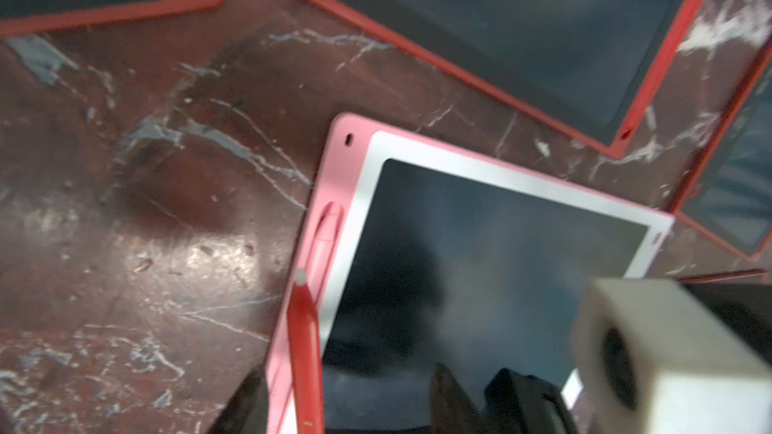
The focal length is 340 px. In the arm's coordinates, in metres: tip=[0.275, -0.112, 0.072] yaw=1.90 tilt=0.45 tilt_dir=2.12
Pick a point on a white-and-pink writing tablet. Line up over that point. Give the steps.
White-and-pink writing tablet: at (339, 181)
Going straight down, the gripper lands at: (293, 273)
Error right in the image ≈ 0.019 m
Error up in the image ≈ 0.037 m
Image right, in the arm's axes = (cos(yaw), sin(yaw)) = (cos(1.90), sin(1.90)) = (-0.323, 0.946)
Image up, in the arm's axes = (-sin(yaw), cos(yaw)) = (-0.946, -0.323)
Move = error right × image right + error up × image up = 0.019 × (-0.323, 0.946) + 0.037 × (-0.946, -0.323) = (-0.041, 0.006) m
Target = tip + move = (0.275, -0.112) + (-0.041, 0.006) = (0.234, -0.106) m
Length of the move = √((-0.041)² + 0.006²) = 0.041 m
Lined up before the move (within 0.02 m)? 0.041 ≥ 0.02, so no
